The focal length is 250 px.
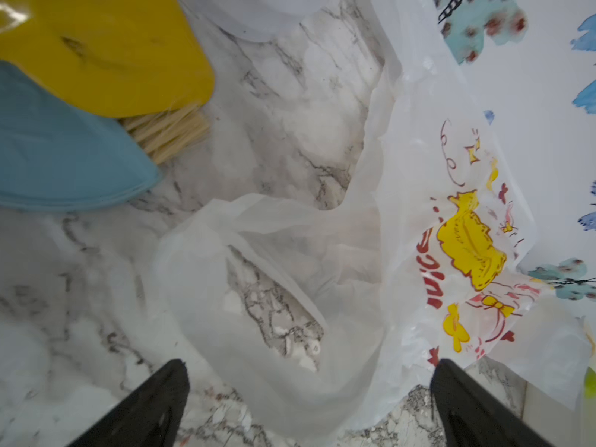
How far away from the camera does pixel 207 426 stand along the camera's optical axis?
0.465ft

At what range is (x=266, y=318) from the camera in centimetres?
16.8

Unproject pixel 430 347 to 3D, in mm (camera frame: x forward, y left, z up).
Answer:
(174, -94, -83)

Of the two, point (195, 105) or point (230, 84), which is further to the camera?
point (230, 84)

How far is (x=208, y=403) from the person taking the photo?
0.14 meters

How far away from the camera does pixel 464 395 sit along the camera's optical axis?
74 millimetres

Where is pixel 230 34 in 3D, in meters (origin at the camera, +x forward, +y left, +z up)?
(0.178, 0.047, 0.122)

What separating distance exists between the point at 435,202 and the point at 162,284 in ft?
0.65

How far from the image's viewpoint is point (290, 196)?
0.19 meters

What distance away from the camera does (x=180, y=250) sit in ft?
0.47

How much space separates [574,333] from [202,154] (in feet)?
1.17

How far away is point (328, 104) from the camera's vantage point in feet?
0.73

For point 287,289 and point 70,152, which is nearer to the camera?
point 70,152

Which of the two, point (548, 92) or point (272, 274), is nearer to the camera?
point (272, 274)

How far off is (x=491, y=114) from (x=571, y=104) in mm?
79

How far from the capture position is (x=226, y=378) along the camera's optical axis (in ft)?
0.49

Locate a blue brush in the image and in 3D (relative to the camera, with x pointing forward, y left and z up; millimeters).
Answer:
[22, 146], at (110, 116, 30)

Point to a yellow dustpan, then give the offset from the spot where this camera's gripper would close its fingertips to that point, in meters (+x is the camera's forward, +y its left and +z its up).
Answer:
(100, 49), offset (0.024, 0.093, 0.126)

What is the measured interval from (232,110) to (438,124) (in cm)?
18.9
